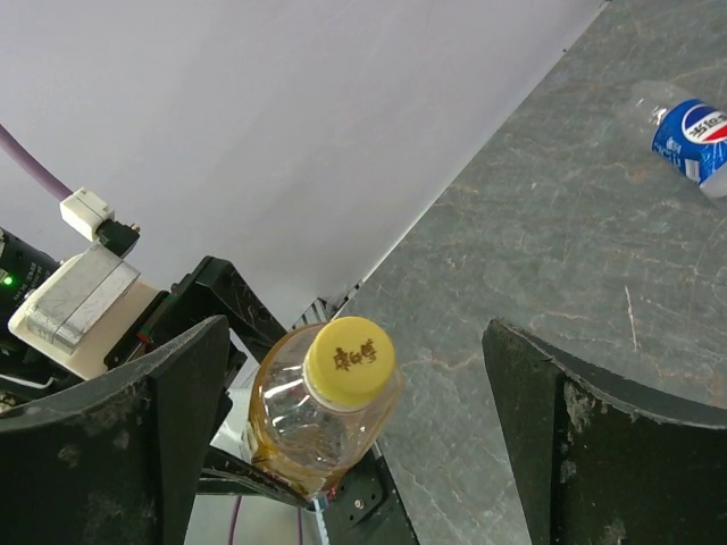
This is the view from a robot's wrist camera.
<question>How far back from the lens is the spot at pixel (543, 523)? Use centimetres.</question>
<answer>10.3 cm.</answer>
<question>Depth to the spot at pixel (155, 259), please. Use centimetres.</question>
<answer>71.2 cm.</answer>
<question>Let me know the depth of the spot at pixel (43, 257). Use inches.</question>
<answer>10.1 in.</answer>
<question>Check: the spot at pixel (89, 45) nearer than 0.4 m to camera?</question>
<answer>No.</answer>
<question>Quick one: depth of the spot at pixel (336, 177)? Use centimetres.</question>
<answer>73.5 cm.</answer>
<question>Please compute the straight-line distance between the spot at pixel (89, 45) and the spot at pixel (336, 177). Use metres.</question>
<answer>0.373 m.</answer>
